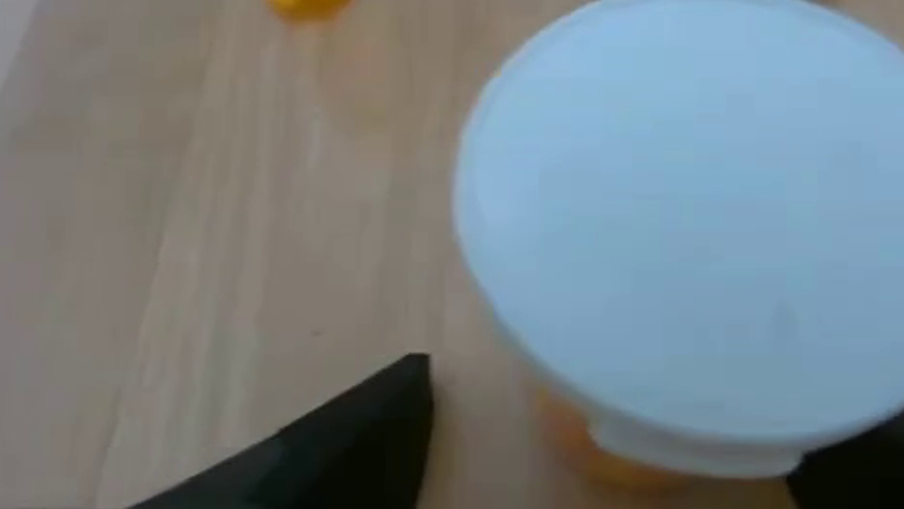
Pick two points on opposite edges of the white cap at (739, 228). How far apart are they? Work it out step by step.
True span ≈ 4.4 cm
Edge pixels: (566, 16), (892, 415)
Apparent span = √((892 − 566)² + (415 − 16)²) = 515 px
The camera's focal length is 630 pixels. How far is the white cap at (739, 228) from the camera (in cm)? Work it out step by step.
Depth = focal length × true span ÷ apparent span = 630 × 4.4 ÷ 515 = 5.4 cm
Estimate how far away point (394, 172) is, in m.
0.13
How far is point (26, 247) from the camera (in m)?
0.13
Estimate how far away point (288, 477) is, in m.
0.06
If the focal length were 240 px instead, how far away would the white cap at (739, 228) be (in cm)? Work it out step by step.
Depth = focal length × true span ÷ apparent span = 240 × 4.4 ÷ 515 = 2.1 cm
